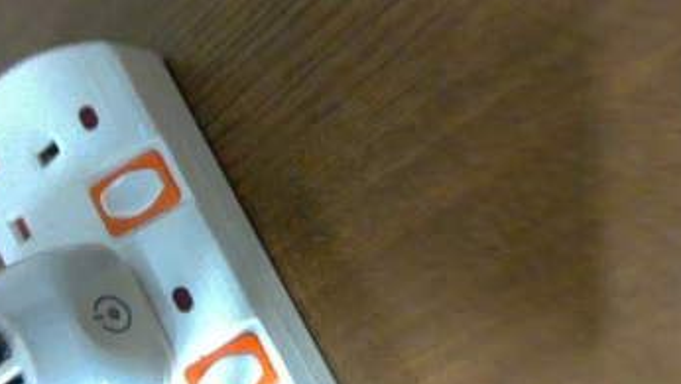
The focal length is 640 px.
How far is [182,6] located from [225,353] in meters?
0.102

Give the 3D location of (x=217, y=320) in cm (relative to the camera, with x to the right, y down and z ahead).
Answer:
(-3.0, 3.3, 16.8)

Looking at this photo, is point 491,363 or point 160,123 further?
point 160,123

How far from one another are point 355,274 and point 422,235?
23mm

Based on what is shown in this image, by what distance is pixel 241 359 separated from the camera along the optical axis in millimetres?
165

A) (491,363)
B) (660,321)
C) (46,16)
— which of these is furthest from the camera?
(46,16)

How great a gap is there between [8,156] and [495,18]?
141 millimetres

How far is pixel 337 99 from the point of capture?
0.176 metres

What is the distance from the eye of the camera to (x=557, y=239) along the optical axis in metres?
0.148

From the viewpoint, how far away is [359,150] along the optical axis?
0.173 m

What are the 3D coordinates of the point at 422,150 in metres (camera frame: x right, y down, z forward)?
(0.022, -0.011, 0.164)

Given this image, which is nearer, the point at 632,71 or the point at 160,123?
the point at 632,71

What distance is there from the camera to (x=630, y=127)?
0.139 metres

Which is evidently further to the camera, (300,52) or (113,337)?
(300,52)

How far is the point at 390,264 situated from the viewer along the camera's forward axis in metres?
0.170

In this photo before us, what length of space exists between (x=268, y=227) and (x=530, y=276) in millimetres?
76

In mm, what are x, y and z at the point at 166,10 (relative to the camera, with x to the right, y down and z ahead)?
(-50, -53, 202)

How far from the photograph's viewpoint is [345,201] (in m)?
0.175

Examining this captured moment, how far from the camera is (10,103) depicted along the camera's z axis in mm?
195

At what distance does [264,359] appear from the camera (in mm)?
165

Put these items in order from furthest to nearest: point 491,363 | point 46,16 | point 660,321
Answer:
point 46,16, point 491,363, point 660,321

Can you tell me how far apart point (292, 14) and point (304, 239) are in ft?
0.202
